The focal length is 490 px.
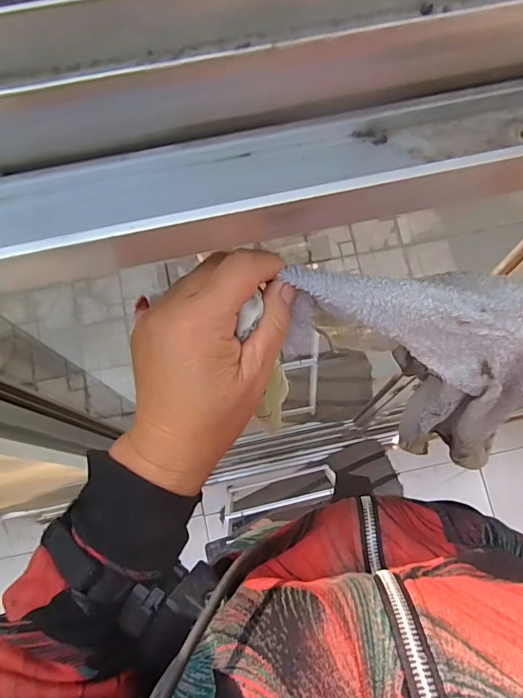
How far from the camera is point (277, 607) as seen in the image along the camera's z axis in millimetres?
221

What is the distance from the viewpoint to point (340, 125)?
0.239 metres

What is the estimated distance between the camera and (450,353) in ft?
0.901

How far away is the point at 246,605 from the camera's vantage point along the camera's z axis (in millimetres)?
232

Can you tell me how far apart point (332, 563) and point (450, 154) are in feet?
0.737

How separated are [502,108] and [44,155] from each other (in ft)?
0.686

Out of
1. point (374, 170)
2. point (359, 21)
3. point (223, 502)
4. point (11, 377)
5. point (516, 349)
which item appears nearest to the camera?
point (359, 21)

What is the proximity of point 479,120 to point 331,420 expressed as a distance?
1790mm

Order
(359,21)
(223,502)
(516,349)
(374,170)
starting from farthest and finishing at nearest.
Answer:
(223,502), (516,349), (374,170), (359,21)

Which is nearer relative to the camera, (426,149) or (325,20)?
(325,20)

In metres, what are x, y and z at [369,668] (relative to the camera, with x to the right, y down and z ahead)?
(0.041, 0.121, 0.173)

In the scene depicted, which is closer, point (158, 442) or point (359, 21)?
point (359, 21)

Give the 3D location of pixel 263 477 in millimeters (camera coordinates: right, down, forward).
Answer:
(9, 528, 1948)

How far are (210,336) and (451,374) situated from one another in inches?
5.62

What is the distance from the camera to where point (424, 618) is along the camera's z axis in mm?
189

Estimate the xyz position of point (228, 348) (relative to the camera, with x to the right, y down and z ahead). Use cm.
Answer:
(-1.6, 0.1, 24.6)

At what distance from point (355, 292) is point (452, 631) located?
162mm

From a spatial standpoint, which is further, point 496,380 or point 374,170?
point 496,380

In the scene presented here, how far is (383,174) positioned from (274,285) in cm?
7.4

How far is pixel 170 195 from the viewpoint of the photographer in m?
0.231

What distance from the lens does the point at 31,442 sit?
613 millimetres

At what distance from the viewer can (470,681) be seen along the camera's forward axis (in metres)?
0.160

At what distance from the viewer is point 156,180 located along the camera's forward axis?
0.228m
